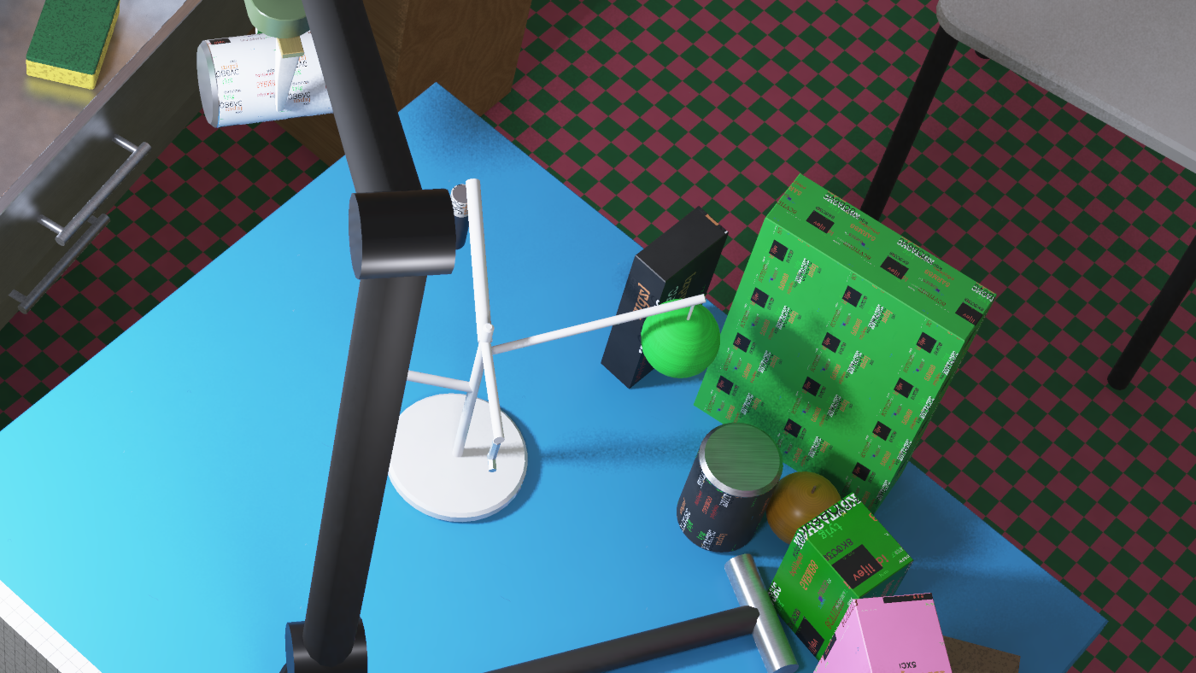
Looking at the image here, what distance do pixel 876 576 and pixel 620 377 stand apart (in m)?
0.340

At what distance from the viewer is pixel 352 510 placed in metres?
1.936

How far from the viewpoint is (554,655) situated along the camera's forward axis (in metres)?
2.286

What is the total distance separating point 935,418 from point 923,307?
1207mm

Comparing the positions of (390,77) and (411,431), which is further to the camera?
(390,77)

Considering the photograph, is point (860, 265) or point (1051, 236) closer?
point (860, 265)

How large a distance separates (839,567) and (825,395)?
168mm

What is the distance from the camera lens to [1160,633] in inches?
128.88

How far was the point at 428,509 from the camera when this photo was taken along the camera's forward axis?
7.716 feet

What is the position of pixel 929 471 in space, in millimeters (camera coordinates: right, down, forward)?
(409, 166, 3343)

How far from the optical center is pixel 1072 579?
3.293m

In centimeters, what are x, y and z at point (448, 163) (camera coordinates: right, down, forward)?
(-14.2, -16.4, 256.8)

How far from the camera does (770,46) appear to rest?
144.30 inches

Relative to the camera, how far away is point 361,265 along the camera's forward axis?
5.456 feet

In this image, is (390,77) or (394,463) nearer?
(394,463)

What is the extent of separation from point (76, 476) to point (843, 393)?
2.178 feet

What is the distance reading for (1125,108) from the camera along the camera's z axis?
3.102 metres
